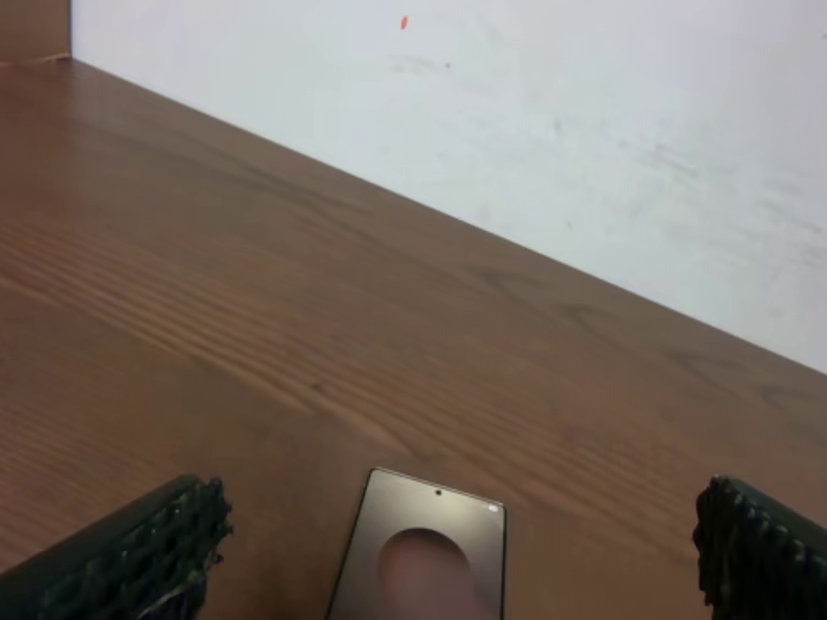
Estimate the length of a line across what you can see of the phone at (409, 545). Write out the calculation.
Physical span ~ 7.7 cm
Edge pixels: (349, 544), (504, 548)
Span in the image = sqrt((504 - 349)**2 + (548 - 544)**2) = 155 px
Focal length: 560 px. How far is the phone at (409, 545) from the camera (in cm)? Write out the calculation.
Depth = focal length * physical span / span in the image = 560 * 7.7 / 155 = 27.8 cm
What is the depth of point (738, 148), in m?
0.537
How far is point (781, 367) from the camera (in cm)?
59.0
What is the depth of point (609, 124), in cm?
54.9
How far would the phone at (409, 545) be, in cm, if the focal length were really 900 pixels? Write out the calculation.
Depth = focal length * physical span / span in the image = 900 * 7.7 / 155 = 44.7 cm
